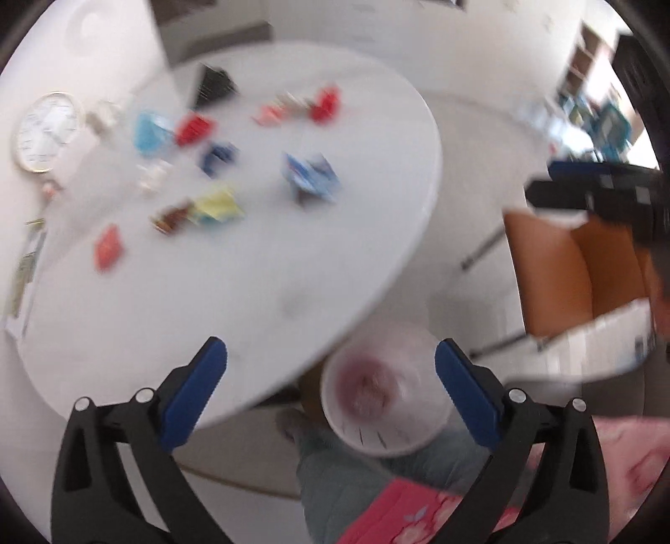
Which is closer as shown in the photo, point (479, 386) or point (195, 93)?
point (479, 386)

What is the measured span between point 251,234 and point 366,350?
38.7 cm

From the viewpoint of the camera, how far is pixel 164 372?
22.3 cm

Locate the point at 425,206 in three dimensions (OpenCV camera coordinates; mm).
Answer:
(124, -86, 311)

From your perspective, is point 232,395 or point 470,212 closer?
point 232,395

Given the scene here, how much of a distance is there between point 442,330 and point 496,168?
122.4cm

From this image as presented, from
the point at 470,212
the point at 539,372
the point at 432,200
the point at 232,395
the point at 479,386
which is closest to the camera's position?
the point at 479,386

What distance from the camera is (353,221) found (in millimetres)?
302

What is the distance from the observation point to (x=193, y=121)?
0.346 metres

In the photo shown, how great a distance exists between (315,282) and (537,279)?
688mm

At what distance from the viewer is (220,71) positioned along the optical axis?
15.32 inches

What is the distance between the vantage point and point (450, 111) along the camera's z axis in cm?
165.1

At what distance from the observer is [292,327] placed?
247 millimetres

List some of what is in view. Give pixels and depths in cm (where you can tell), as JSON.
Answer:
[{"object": "orange chair", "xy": [582, 267]}, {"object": "round clock", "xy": [43, 131]}, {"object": "white trash bin", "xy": [383, 402], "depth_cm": 54.3}, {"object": "round white table", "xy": [125, 318], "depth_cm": 24.8}]

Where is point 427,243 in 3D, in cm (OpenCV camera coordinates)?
(45.5, -13.8, 114.0)

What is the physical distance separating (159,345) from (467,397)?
29.3 centimetres

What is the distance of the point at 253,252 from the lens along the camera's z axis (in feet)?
0.942

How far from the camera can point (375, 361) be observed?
22.75 inches
